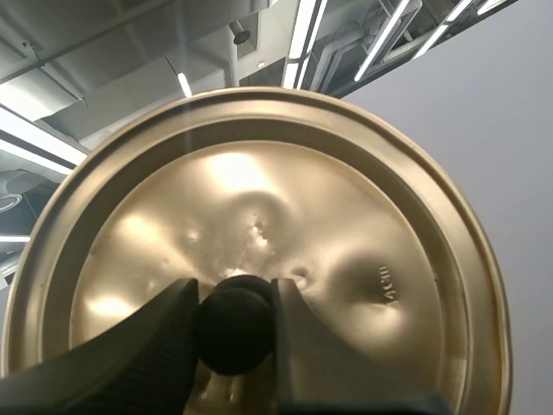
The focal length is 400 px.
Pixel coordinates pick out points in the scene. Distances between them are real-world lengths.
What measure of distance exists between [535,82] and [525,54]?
0.202 feet

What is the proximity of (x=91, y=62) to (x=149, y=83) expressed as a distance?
0.582m

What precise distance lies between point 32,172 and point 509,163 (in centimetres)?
267.2

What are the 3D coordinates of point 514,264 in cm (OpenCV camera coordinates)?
(33.3, 8.0, 55.4)

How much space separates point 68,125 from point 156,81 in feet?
2.212

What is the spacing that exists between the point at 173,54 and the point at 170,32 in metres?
0.342

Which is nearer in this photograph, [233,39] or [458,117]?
[458,117]

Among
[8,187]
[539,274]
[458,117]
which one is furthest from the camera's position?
[8,187]

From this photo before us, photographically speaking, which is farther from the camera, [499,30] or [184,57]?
[184,57]

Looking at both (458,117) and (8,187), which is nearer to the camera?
(458,117)

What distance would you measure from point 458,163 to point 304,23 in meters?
0.941

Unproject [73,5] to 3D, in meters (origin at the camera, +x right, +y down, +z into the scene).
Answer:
(-0.896, -0.892, 1.691)

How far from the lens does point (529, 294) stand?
537 mm

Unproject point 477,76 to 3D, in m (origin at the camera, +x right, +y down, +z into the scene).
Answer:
(0.347, -0.227, 0.671)

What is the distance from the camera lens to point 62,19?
1.737 meters

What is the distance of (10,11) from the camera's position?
1595 millimetres

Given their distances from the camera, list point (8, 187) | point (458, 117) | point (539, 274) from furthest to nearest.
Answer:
1. point (8, 187)
2. point (458, 117)
3. point (539, 274)

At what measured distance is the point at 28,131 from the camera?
1.265 meters

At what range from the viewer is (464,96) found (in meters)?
0.661

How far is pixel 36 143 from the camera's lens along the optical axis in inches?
52.80

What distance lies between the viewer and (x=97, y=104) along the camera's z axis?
102.05 inches

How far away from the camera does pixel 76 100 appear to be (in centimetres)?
228.0

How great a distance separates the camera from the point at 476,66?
2.224 ft
